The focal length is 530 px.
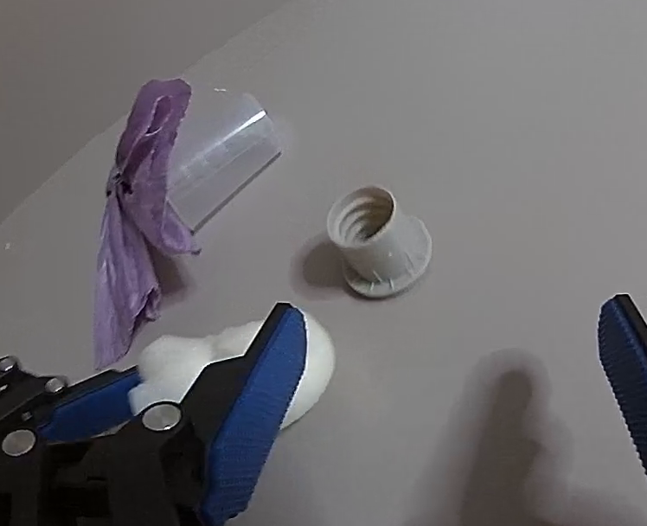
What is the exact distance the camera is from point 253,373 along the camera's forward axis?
99 millimetres

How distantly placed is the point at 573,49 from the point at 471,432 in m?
0.16

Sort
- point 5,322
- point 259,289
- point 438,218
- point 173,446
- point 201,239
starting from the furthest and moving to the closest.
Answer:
point 5,322 → point 201,239 → point 259,289 → point 438,218 → point 173,446

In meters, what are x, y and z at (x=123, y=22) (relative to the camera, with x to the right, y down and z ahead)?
(-0.141, -0.149, 0.311)

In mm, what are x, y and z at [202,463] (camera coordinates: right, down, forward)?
(-20, 32, 80)

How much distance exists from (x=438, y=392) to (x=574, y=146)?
0.10m

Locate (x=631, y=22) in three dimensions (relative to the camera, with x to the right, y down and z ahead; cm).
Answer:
(13.3, -10.5, 18.8)

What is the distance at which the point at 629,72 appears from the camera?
17.5 centimetres

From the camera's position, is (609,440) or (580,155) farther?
(580,155)

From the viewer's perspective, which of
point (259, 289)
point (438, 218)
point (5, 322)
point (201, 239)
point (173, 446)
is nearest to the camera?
point (173, 446)

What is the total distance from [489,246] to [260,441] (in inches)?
4.12

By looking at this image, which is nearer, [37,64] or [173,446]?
[173,446]

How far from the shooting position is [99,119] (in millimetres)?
350

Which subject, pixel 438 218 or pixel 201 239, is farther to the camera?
pixel 201 239

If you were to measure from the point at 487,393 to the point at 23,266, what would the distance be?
29.6 cm

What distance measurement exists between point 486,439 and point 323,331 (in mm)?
63

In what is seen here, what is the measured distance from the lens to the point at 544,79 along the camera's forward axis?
0.19 m

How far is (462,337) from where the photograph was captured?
15.6 cm

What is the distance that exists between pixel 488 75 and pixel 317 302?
0.12 meters

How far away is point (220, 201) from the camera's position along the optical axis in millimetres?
241

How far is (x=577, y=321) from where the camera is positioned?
0.459 feet

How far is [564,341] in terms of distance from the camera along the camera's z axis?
5.49 inches

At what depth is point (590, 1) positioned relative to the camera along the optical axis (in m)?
0.21
